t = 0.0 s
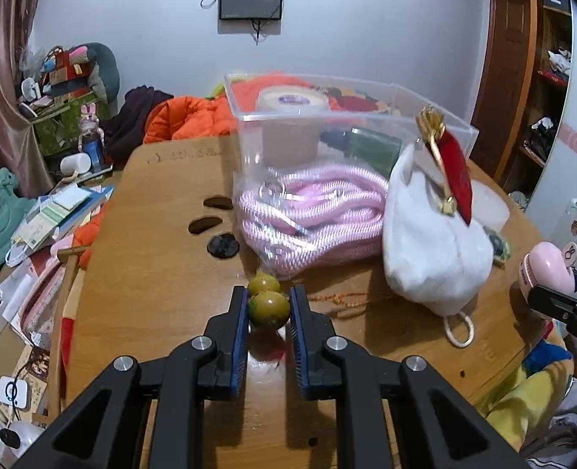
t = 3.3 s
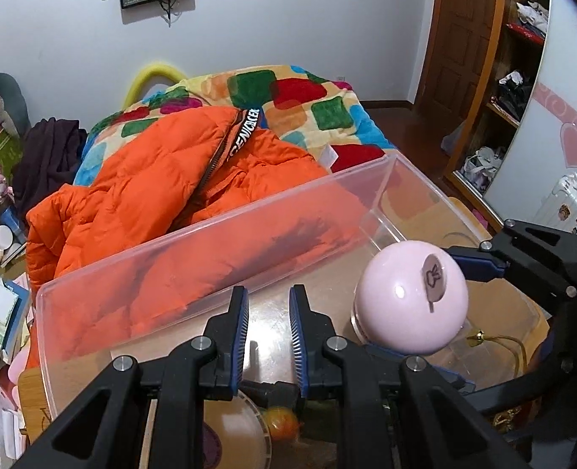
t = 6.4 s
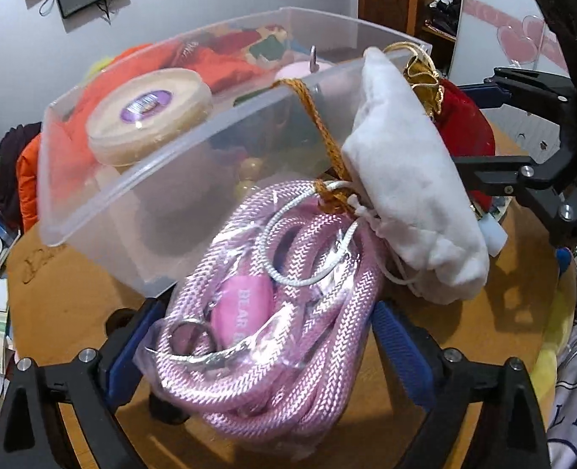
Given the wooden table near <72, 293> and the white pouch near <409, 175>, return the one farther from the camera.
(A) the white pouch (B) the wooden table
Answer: (B) the wooden table
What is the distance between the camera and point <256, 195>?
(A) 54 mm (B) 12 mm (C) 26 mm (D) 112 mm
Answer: (D) 112 mm
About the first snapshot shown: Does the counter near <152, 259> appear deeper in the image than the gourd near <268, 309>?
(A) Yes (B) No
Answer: (A) Yes
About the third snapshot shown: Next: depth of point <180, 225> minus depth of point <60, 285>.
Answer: -21 mm.
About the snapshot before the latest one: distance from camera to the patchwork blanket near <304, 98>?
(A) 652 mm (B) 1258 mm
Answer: (A) 652 mm
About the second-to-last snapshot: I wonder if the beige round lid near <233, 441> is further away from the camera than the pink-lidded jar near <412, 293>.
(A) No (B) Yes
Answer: (A) No
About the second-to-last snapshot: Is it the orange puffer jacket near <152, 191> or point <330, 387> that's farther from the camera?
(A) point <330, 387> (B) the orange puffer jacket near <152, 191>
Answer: (B) the orange puffer jacket near <152, 191>
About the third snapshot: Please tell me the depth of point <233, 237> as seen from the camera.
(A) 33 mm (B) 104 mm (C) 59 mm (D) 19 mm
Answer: (B) 104 mm
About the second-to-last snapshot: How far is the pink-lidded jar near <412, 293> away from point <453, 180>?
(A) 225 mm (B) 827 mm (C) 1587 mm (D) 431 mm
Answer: (C) 1587 mm
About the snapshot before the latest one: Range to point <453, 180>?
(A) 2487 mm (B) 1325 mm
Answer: (B) 1325 mm
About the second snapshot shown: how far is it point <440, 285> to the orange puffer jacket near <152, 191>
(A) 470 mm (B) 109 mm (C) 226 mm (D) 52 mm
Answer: (C) 226 mm
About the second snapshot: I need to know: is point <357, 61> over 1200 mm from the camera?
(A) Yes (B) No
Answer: (A) Yes
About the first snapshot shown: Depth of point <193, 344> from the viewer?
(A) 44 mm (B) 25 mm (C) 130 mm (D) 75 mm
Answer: (D) 75 mm
